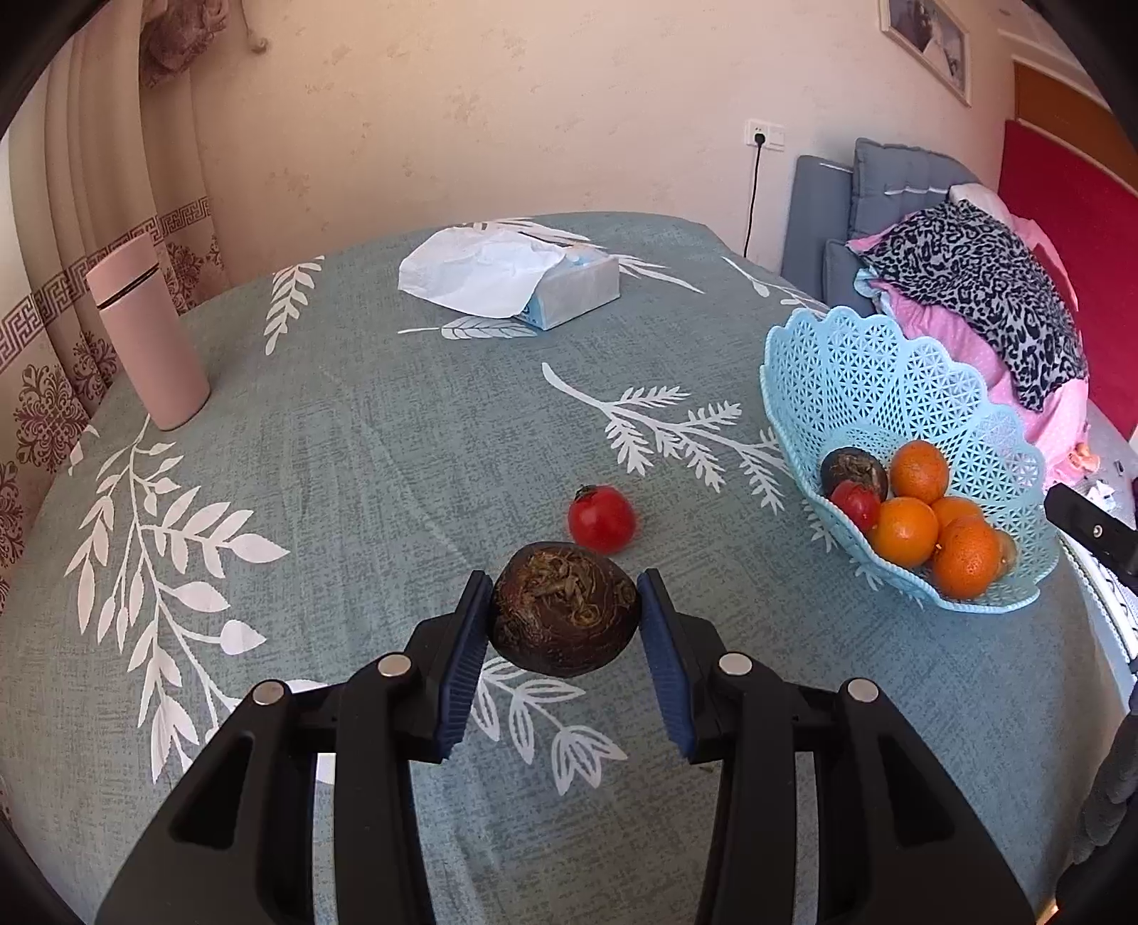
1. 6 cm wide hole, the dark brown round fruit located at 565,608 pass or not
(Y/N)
Y.
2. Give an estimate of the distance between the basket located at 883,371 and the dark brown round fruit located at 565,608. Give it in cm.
It's about 28.5 cm.
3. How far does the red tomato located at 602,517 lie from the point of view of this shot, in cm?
Roughly 18.0 cm.
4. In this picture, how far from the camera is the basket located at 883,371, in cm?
24.4 cm, roughly.
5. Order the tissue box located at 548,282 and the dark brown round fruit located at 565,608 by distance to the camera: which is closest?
The dark brown round fruit is nearer.
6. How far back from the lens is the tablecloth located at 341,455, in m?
It's roughly 0.233 m from the lens.
